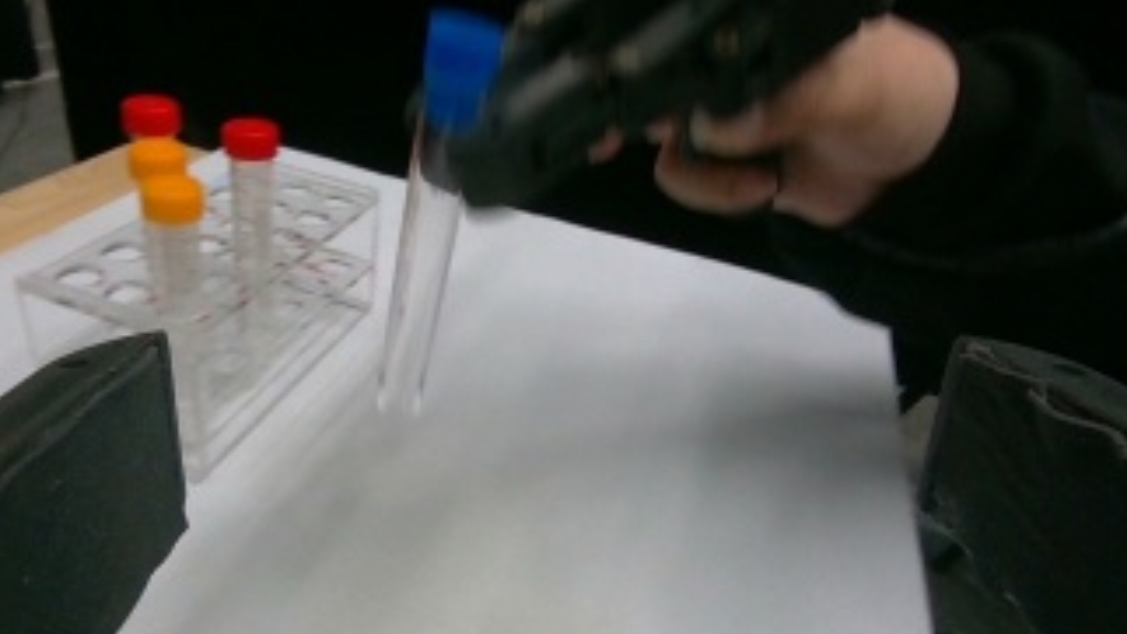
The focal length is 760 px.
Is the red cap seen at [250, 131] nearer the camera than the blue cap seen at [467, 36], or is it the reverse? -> The blue cap
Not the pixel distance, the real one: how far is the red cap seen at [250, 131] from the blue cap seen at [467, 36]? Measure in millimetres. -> 162 millimetres
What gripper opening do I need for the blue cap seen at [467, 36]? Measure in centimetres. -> 1.4 centimetres
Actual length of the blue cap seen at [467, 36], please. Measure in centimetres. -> 2.4 centimetres
